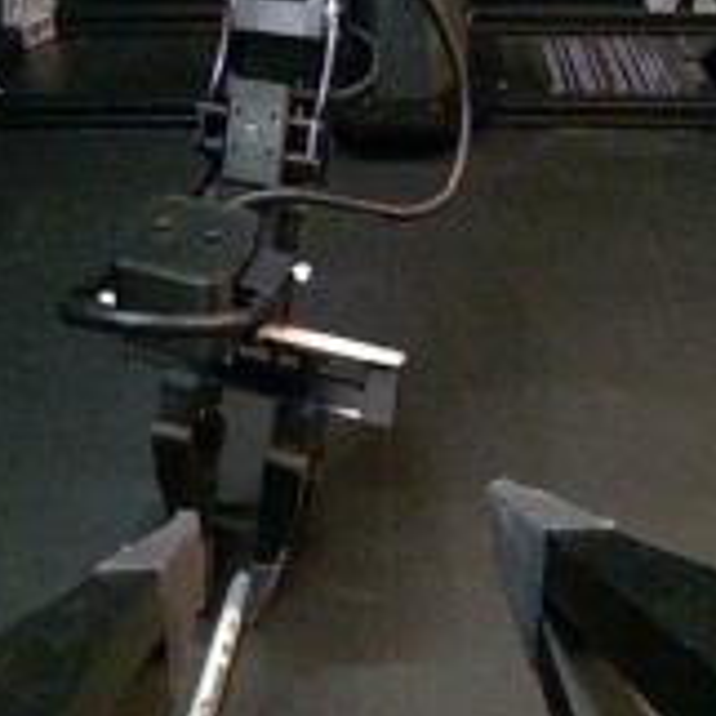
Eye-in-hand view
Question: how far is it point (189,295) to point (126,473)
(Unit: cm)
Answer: 17.8

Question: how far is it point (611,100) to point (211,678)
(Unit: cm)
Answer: 55.0

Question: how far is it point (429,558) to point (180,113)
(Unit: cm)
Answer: 43.2

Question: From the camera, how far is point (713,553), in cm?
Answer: 37.8

